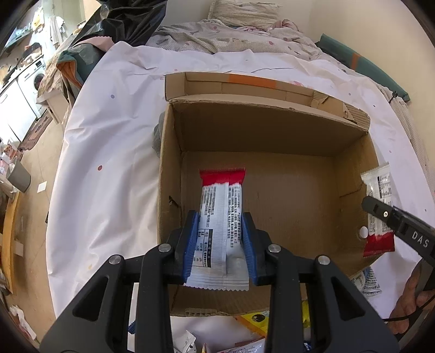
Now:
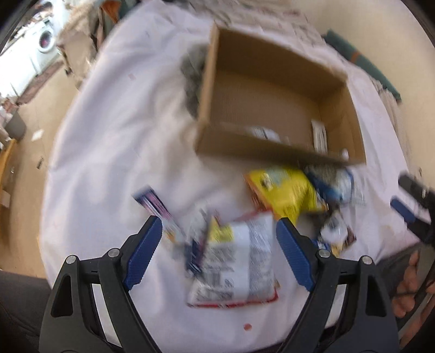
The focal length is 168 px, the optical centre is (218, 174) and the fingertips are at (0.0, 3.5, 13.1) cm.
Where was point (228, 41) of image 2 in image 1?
[194, 117]
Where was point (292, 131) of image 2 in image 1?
[300, 213]
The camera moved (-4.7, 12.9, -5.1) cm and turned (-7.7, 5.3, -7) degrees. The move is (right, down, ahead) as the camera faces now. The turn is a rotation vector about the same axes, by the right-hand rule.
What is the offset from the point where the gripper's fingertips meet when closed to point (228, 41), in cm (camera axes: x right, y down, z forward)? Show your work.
Match in image 1: (194, 117)
Lens distortion: too large to triangulate
Depth by eye ≈ 20.8 cm
Right of the camera ≈ 1.6 cm
Down from the camera ≈ -21.4 cm
Offset = (right, down, depth) - fingertips = (1.6, -21.4, 20.8) - (0.0, 3.5, 13.1) = (1.6, -24.9, 7.7) cm
Between the fingers? no
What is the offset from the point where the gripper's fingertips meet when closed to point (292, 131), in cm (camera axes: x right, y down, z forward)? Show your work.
Match in image 1: (300, 213)
Lens distortion: too large to triangulate
Depth by eye ≈ 28.7 cm
Right of the camera ≈ 14.0 cm
Down from the camera ≈ -8.1 cm
Offset = (right, down, depth) - fingertips = (14.0, -8.1, 28.7) - (0.0, 3.5, 13.1) = (14.0, -11.6, 15.6) cm
Between the fingers? no
